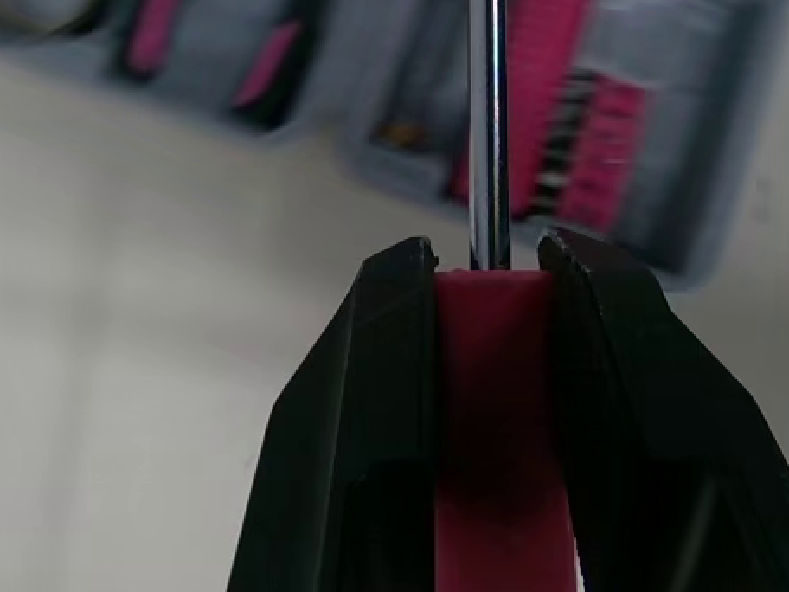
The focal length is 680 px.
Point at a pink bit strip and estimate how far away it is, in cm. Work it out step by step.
Position in the image: (275, 49)
Endpoints: (245, 104), (291, 23)
Apparent size = sqrt((291 - 245)^2 + (104 - 23)^2) = 93 px
Physical size: about 2.8 cm
Distance from the camera = focal length * physical size / apparent size = 680 * 2.8 / 93 = 20.5 cm
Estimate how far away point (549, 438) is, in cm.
7.8
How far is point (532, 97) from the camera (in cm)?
20.7
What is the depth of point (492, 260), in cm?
9.5
